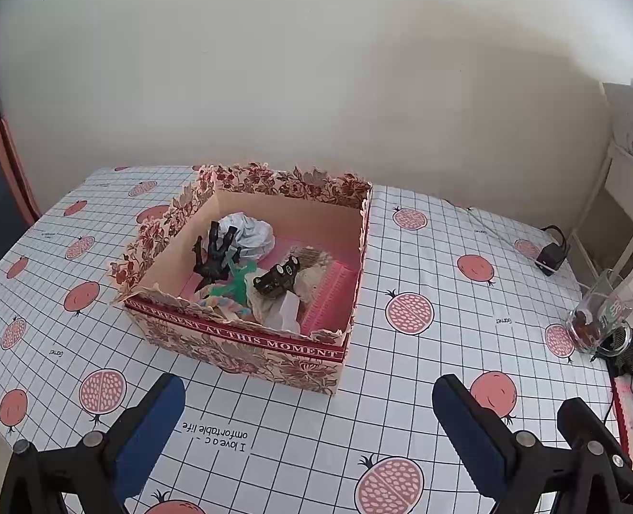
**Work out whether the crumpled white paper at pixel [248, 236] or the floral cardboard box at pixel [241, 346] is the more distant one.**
The crumpled white paper.

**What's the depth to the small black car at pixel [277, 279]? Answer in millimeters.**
Approximately 292 millimeters.

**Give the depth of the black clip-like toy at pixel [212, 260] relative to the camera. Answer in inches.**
Approximately 13.3 inches.

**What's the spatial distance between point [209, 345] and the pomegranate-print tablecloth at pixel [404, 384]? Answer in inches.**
Approximately 7.9 inches.

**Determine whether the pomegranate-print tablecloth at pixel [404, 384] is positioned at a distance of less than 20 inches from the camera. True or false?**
True.

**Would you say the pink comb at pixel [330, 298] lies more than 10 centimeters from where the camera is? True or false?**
True.

